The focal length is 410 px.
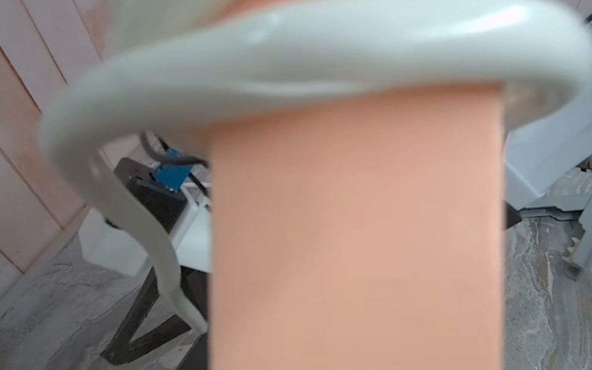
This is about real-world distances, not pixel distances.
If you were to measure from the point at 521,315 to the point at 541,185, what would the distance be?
0.902 feet

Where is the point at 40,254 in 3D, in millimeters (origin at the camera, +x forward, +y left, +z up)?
(580, 323, -84)

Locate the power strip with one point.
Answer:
[357, 291]

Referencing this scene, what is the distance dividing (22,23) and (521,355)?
2.182ft

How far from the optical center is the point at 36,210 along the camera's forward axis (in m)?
0.574

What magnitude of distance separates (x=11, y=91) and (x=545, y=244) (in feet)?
2.218

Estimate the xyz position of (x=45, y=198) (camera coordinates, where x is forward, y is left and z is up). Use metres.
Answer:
(0.582, 0.318, -0.017)

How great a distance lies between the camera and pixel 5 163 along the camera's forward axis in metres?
0.532

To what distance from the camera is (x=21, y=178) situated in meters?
0.551

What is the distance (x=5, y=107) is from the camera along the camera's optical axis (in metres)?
0.524

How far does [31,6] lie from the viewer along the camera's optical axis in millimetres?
531

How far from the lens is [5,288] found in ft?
1.793

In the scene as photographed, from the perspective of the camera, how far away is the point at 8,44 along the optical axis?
514 mm

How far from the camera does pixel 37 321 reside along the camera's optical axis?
0.507 meters
